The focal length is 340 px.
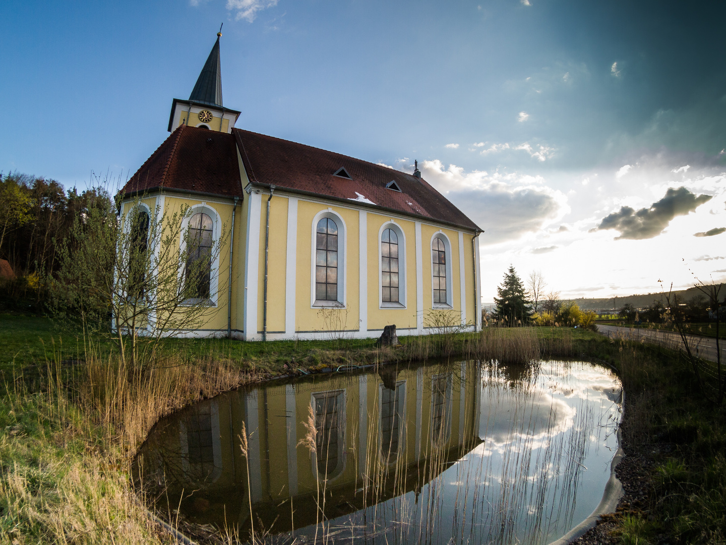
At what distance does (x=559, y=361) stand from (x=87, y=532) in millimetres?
11859

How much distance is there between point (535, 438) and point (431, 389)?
9.82ft

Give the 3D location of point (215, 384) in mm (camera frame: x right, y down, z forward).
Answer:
(-2986, 2261, 6965)

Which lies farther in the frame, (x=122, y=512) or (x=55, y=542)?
(x=122, y=512)

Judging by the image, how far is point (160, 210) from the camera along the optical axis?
11766 millimetres

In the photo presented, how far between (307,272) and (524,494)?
10563 mm

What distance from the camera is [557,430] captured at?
4.90 m

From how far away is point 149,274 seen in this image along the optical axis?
207 inches

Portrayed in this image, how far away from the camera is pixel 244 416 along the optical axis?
223 inches

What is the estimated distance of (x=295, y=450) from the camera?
436 cm

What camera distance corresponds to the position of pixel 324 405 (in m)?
6.16

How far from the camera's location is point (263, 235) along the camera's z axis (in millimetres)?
12141

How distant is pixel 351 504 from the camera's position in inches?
125

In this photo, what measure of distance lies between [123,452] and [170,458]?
1.70 ft

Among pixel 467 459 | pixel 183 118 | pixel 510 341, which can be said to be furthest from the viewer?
pixel 183 118

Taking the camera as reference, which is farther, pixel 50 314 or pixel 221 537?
pixel 50 314

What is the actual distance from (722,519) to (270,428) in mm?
4710

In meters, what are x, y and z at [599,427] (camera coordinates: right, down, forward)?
(3.51, 2.30, 5.12)

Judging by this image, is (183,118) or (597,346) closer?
(597,346)

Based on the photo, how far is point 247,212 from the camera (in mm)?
12164

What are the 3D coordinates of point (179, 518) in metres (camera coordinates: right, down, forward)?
(-1.57, 2.10, 2.94)

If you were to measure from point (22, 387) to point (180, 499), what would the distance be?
381 cm

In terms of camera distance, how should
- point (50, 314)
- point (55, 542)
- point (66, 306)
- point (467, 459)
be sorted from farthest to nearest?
point (50, 314), point (66, 306), point (467, 459), point (55, 542)
